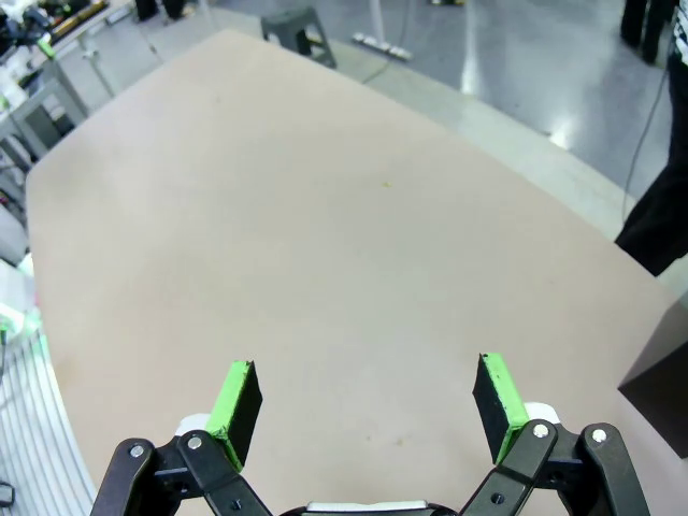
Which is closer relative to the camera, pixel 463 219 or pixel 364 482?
pixel 364 482

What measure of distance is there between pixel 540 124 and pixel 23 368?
213.5 centimetres

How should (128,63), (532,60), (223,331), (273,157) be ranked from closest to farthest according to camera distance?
(223,331) < (273,157) < (532,60) < (128,63)

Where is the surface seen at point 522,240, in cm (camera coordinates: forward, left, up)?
(38.1, -18.7, 2.8)

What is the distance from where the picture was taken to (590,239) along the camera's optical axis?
0.36 metres

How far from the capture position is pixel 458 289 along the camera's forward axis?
0.37m

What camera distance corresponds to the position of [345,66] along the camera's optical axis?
2.20 meters

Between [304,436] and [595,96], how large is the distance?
7.510 ft

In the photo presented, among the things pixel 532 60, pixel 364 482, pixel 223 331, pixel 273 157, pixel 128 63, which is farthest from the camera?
pixel 128 63

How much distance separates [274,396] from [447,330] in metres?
0.17

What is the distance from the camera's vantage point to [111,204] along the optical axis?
0.54 meters

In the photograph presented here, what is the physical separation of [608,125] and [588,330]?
1864 millimetres

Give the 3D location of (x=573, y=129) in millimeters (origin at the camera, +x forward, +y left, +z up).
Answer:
(1611, -1123, 674)

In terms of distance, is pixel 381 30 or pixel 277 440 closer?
pixel 277 440

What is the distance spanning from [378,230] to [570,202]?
1340 mm

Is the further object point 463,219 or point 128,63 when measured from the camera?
point 128,63

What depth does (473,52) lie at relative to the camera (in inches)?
82.10

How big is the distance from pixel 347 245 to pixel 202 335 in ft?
0.59

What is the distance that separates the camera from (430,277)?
14.94 inches

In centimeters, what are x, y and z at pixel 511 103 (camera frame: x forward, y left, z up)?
(177.7, -86.1, 84.3)

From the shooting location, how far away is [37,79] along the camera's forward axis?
1549 mm

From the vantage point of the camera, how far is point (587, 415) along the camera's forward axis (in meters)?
0.28

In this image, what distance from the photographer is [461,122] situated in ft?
5.75
